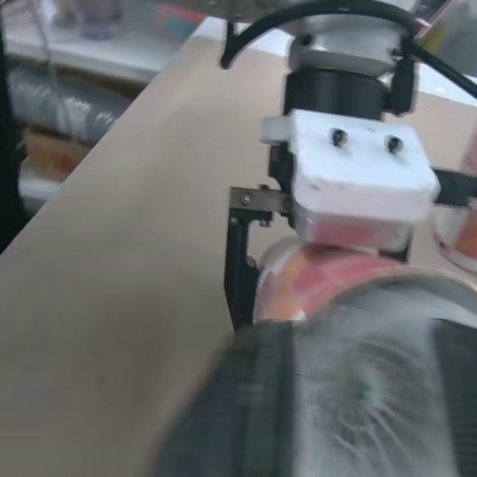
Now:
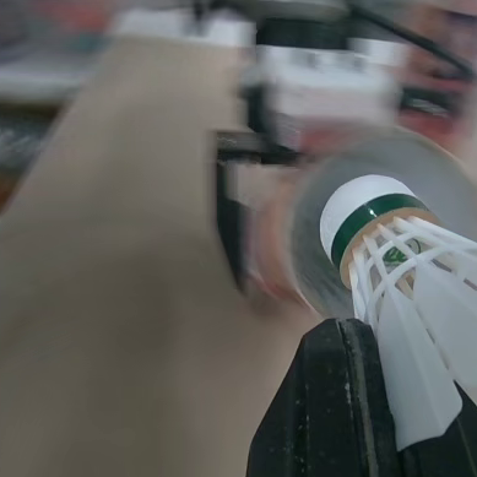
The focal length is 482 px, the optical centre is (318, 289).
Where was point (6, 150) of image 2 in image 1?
[83, 122]
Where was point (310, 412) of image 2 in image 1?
on the gripper
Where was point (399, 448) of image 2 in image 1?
on the gripper
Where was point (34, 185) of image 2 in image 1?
[69, 190]
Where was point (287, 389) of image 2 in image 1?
on the gripper
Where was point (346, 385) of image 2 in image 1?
on the gripper
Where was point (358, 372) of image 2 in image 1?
on the gripper
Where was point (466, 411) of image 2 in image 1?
on the gripper
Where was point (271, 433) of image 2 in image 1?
on the gripper
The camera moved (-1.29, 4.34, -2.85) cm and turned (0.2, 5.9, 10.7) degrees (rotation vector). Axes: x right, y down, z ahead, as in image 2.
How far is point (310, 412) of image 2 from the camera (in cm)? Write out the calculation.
In image 1: it moves with the camera, so can't triangulate
Estimated depth ≈ 6.3 cm
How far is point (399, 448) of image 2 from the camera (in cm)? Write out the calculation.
In image 1: it moves with the camera, so can't triangulate
Estimated depth ≈ 6.1 cm
